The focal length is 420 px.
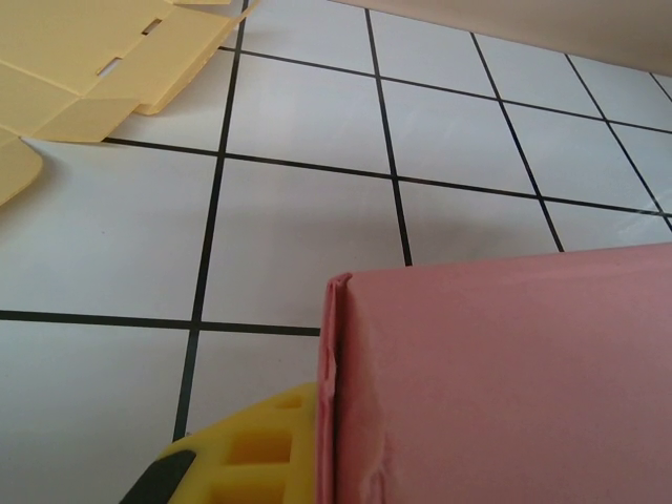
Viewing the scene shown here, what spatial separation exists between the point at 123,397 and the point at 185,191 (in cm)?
10.1

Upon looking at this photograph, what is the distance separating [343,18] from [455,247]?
22.7 cm

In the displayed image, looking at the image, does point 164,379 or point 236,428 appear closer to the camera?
point 236,428

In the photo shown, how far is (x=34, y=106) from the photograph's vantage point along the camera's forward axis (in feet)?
0.700

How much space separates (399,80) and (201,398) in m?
0.255

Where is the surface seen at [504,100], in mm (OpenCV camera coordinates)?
(134, -121, 323)

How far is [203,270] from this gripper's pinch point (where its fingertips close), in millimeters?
113

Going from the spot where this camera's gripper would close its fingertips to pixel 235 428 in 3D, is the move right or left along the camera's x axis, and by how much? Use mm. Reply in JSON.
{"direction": "left", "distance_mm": 18}

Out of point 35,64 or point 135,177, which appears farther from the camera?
point 35,64

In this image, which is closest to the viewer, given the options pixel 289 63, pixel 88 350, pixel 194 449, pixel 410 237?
pixel 194 449

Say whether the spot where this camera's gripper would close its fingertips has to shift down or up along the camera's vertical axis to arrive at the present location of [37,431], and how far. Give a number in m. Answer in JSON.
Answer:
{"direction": "down", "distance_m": 0.026}

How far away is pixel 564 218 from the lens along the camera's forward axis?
10.28 inches

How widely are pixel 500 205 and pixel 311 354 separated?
155 millimetres

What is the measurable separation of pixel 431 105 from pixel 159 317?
23.1cm

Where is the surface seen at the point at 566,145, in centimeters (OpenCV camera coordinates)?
(17.4, -8.2, 30.8)

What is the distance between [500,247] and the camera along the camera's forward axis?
23.4 centimetres

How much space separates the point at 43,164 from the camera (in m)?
0.197

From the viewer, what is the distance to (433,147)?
270 millimetres

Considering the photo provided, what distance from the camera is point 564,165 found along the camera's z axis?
0.293 metres

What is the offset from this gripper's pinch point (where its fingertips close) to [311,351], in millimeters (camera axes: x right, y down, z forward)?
(-11, 7, 82)

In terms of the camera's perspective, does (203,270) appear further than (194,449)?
Yes

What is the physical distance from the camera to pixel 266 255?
19.7cm

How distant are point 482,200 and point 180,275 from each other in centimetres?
17.9

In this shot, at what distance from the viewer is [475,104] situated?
310 mm

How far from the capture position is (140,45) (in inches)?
9.88

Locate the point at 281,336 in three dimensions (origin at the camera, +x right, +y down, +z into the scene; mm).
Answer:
(-22, 35, 177)

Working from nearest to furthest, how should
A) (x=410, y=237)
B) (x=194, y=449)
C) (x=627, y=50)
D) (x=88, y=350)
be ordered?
(x=194, y=449), (x=88, y=350), (x=410, y=237), (x=627, y=50)
